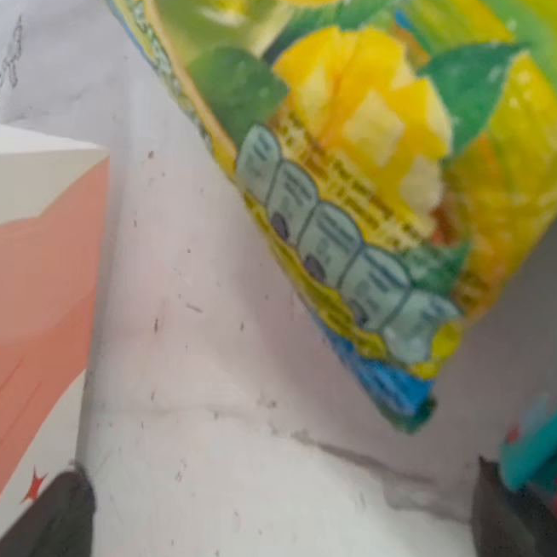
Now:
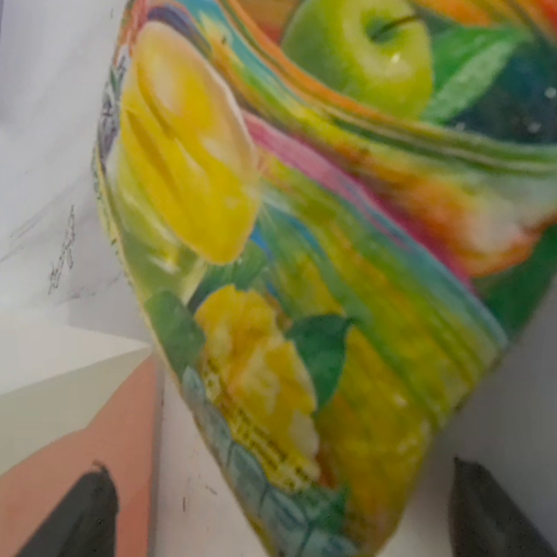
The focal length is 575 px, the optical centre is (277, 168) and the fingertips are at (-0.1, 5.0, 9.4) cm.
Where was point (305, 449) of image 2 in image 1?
[420, 203]
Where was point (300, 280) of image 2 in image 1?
[448, 8]
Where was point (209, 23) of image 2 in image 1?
out of view
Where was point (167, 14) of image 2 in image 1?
out of view
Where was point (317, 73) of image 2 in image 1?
out of view
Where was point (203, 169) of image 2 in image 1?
out of view
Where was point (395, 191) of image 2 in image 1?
out of view
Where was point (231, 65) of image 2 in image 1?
out of view
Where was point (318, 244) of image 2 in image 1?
out of view
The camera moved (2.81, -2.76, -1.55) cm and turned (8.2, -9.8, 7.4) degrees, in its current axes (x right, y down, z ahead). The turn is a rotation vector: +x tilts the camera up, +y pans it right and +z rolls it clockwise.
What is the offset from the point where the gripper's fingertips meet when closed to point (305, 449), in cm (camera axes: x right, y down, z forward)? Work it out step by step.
Same point in image 1: (420, 203)
Lens distortion: small
Without the rotation = (420, 203) rotated by (-8.2, 9.8, -7.4) degrees = (543, 265)
Parallax in x = 543 - 305 = 238 px
Pixels from centre = 543 - 277 = 266 px
Depth = (focal length × move right - pixels from centre × move ahead) / parallax = (575 × 2.81 - 266 × (-1.55)) / 238 = (1615.75 - (-412.3)) / 238 = 2028.05 / 238 = 8.5 cm
Right of the camera ≈ 0.4 cm
Down from the camera ≈ 3.9 cm
Offset = (right, down, depth) - fingertips = (0.4, 3.9, 8.5) - (-0.1, 5.0, 9.4) = (0.5, -1.1, -0.9) cm
Is that point where the fingertips would close? maybe
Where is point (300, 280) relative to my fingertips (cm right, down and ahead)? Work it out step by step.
Same point in image 1: (448, 8)
Lens distortion: small
Without the rotation = (448, 8) rotated by (-8.2, 9.8, -7.4) degrees = (536, 59)
Parallax in x = 536 - 300 = 236 px
Pixels from centre = 536 - 277 = 259 px
Depth = (focal length × move right - pixels from centre × move ahead) / parallax = (575 × 2.81 - 259 × (-1.55)) / 236 = (1615.75 - (-401.45)) / 236 = 2017.2 / 236 = 8.5 cm
Right of the camera = (x - centre x) × depth / focal length = (300 - 277) × 8.5 / 575 = 0.3 cm
Down from the camera = (y - centre y) × depth / focal length = (280 - 168) × 8.5 / 575 = 1.7 cm
Offset = (right, down, depth) - fingertips = (0.3, 1.7, 8.5) - (-0.1, 5.0, 9.4) = (0.4, -3.3, -0.9) cm
Is that point where the fingertips would close? no
